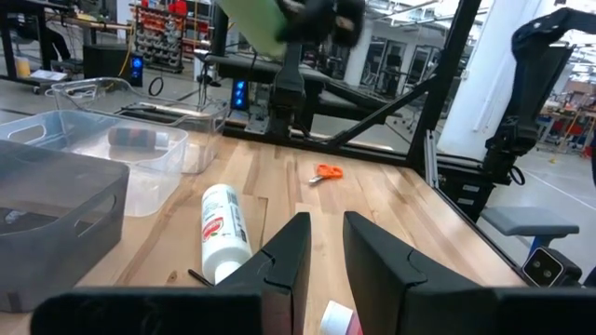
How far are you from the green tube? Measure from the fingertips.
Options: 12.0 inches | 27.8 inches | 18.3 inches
12.0 inches
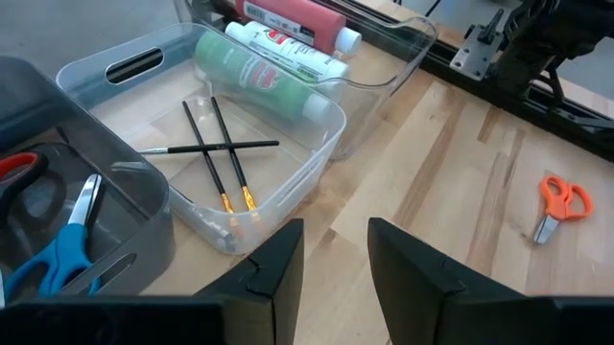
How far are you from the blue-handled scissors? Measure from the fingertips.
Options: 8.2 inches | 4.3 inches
8.2 inches
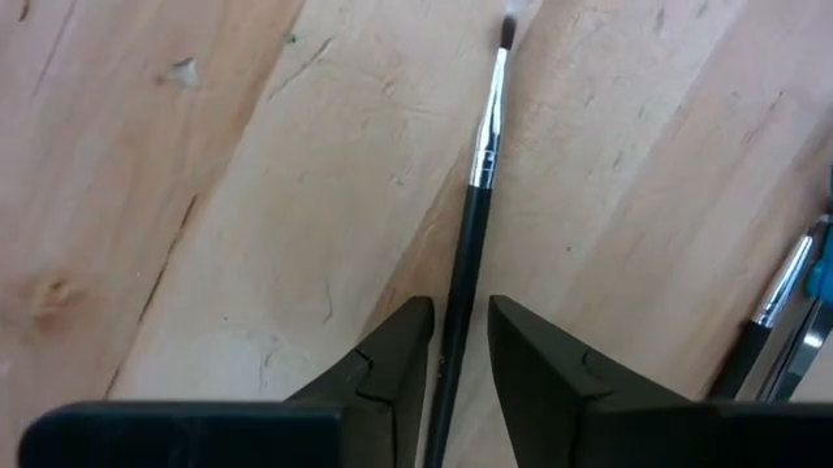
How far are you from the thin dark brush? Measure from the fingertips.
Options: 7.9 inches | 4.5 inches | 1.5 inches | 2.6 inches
2.6 inches
